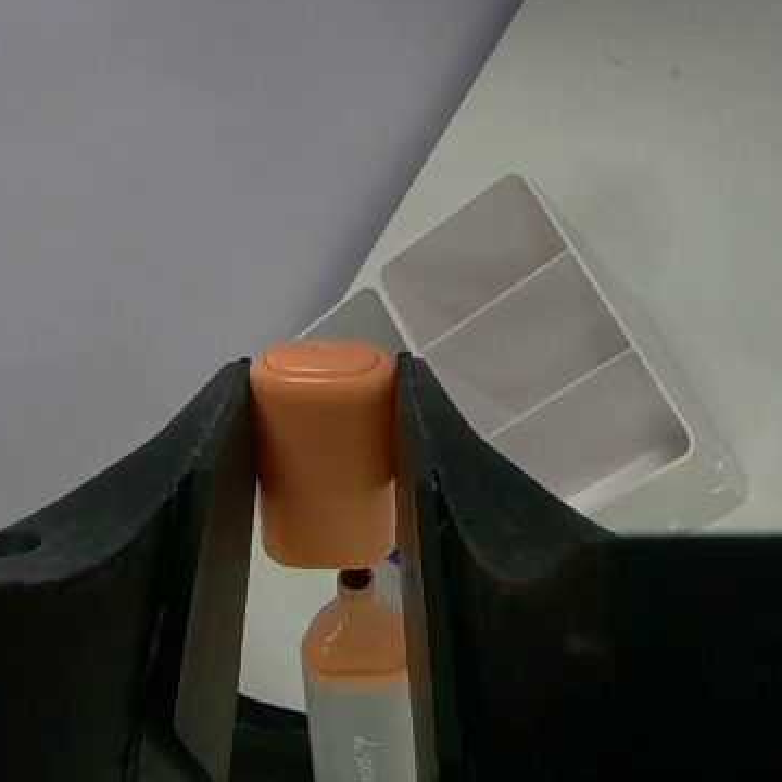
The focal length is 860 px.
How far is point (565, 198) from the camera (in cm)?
58.2
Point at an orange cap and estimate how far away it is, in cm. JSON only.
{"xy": [322, 394], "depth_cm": 13.5}
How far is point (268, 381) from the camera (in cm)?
13.5
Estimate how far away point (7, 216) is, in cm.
55.9
